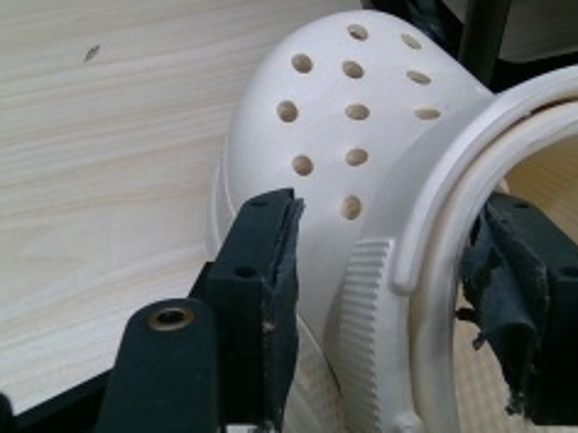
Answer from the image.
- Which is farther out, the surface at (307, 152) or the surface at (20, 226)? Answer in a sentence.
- The farther one is the surface at (20, 226).
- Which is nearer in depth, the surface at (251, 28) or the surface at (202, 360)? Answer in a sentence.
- The surface at (202, 360) is in front.
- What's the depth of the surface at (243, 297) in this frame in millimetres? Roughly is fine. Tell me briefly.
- Depth: 77 millimeters.
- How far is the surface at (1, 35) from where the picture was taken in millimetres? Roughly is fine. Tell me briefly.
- Estimated at 326 millimeters.
